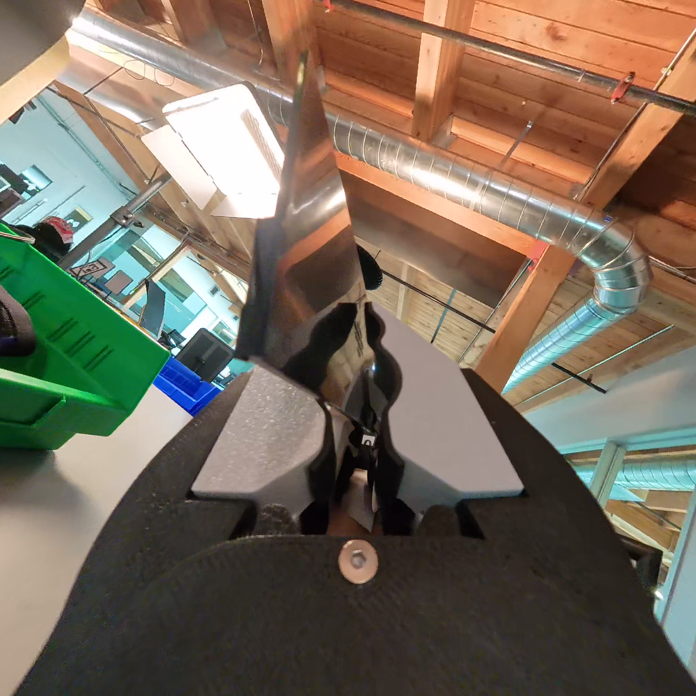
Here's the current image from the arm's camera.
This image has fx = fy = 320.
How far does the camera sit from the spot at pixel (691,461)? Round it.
9ft or so.

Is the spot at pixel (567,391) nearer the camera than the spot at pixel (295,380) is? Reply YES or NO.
NO

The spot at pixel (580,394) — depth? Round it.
About 12ft from the camera.

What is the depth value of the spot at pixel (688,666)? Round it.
Close to 4ft.

